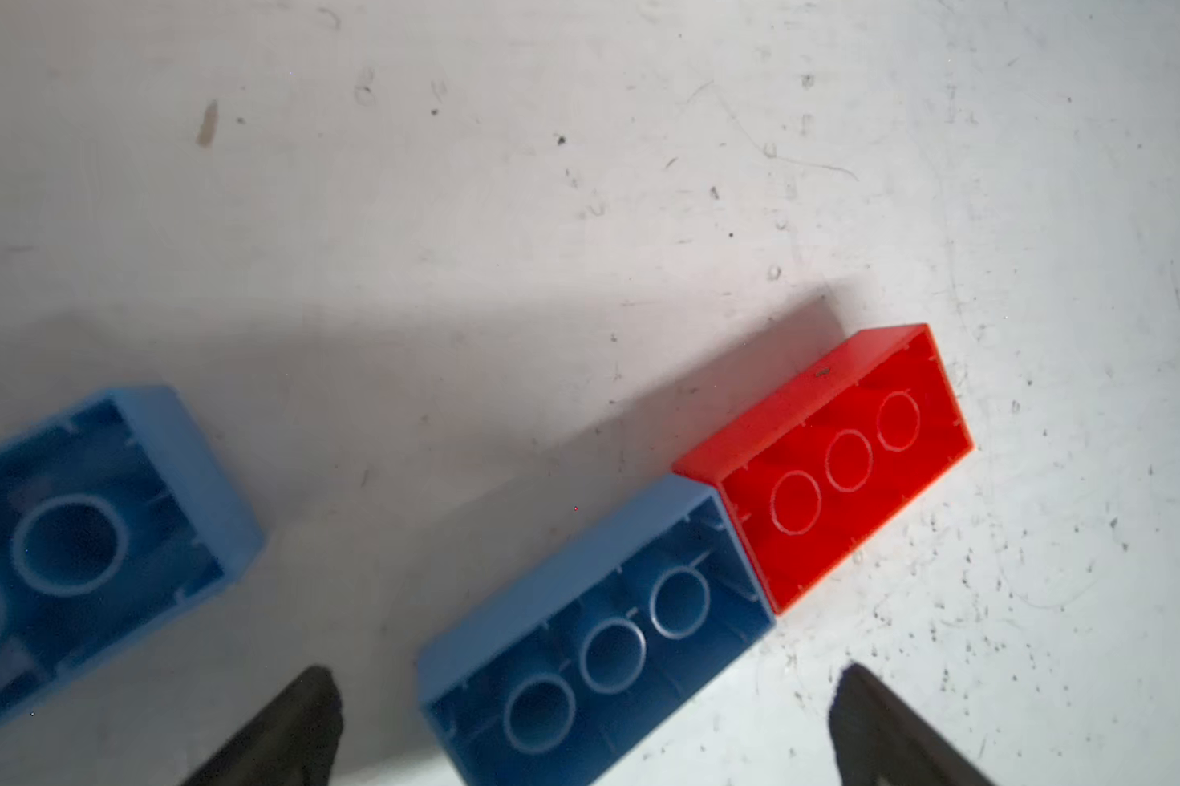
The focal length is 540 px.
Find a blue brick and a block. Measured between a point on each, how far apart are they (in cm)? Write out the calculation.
Blue brick: at (20, 565), depth ≈ 7.3 cm
Block: at (581, 655), depth ≈ 9.7 cm
Difference across the image ≈ 8.0 cm
Depth difference = 9.7 - 7.3 = 2.4 cm
Straight-line distance = √(difference across the image² + depth difference²) = √(8.0² + 2.4²) = 8.4 cm
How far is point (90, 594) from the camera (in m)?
0.082
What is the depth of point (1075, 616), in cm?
17.5
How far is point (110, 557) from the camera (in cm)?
8.0
